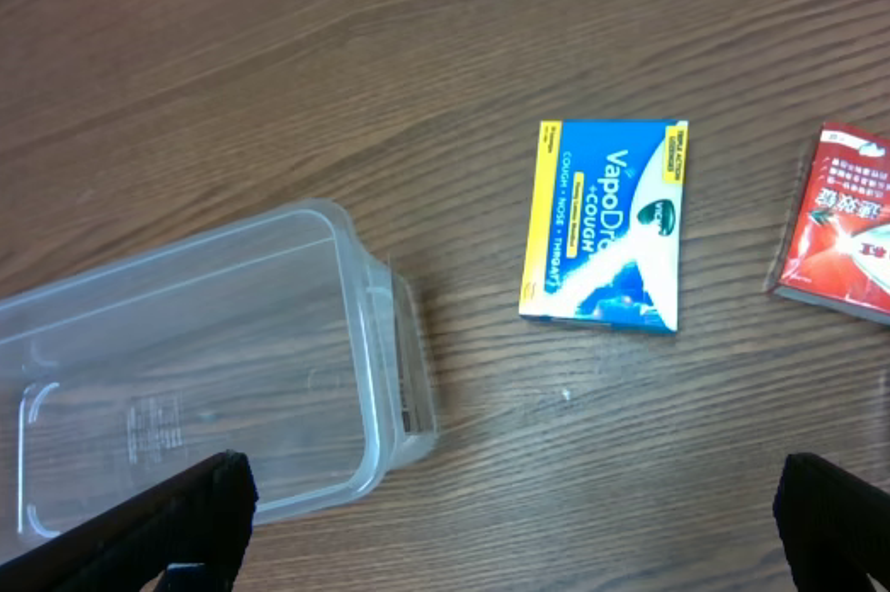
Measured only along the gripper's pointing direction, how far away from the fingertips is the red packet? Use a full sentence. Along the gripper's pointing direction, the red packet lies ahead of the fingertips by 0.166 m.
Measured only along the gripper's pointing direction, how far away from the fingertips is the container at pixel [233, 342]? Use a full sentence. Along the gripper's pointing direction, the container lies ahead of the fingertips by 0.236 m.
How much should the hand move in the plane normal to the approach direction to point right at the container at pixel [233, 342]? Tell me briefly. Go 0.179 m to the left and 0.112 m down.
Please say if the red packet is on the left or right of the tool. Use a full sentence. Aligning the TCP with the red packet requires a shift to the right.
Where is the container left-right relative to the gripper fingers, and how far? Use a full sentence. The side-to-side move that centers the gripper on the container is 0.179 m to the left.
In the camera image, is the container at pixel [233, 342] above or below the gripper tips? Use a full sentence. The container at pixel [233, 342] appears above the gripper tips in the camera image.
